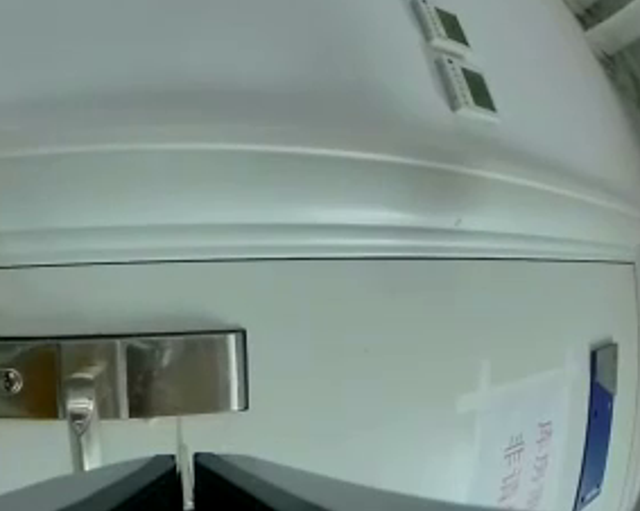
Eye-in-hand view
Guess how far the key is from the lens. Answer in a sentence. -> I can't find the key in this picture.
